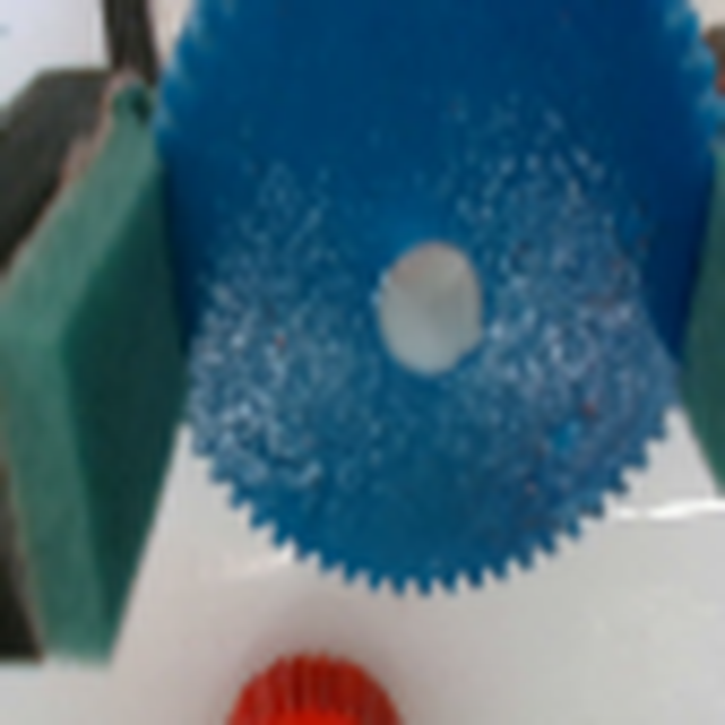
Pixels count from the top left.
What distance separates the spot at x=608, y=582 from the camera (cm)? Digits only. 35.6
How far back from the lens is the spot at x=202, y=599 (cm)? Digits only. 36.9
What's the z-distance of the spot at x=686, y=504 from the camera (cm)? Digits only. 34.6
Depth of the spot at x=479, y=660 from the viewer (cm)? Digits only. 37.4
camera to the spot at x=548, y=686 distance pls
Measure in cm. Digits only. 38.0
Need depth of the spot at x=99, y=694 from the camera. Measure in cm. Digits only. 38.9
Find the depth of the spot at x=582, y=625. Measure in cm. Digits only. 36.5
